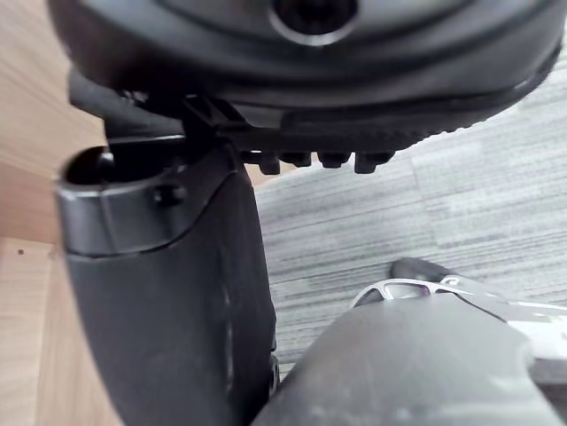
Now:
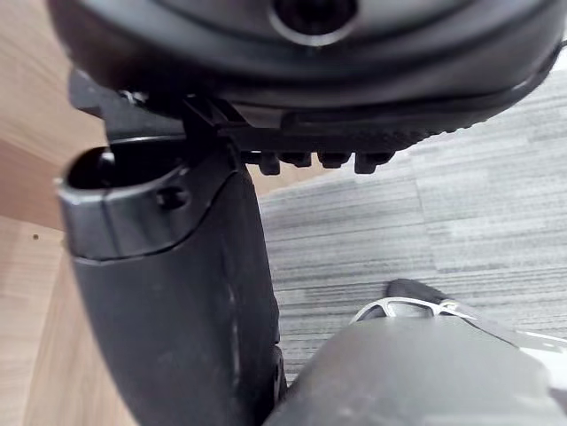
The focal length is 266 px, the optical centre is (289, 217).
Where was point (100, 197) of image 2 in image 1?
moved
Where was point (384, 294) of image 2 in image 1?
[387, 275]
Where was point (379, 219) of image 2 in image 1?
[377, 201]
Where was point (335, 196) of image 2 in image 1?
[330, 181]
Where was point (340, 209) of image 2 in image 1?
[337, 194]
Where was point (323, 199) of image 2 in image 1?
[318, 185]
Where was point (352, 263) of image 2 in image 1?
[353, 247]
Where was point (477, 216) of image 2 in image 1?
[474, 189]
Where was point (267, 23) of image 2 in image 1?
on the gripper
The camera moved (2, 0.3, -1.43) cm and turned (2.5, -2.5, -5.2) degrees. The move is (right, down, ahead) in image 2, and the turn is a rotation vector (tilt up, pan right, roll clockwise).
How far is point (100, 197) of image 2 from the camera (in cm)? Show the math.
In image 1: it moved, so can't triangulate
Depth by eye: about 4.4 cm
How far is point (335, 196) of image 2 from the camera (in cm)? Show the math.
In image 1: (330, 181)
Lens distortion: small
Corrected for the turn = (330, 181) rotated by (-2.5, 2.5, 5.2) degrees = (344, 197)
Parallax in x = 344 - 335 = 9 px, too small to triangulate
Depth by eye: about 64.3 cm
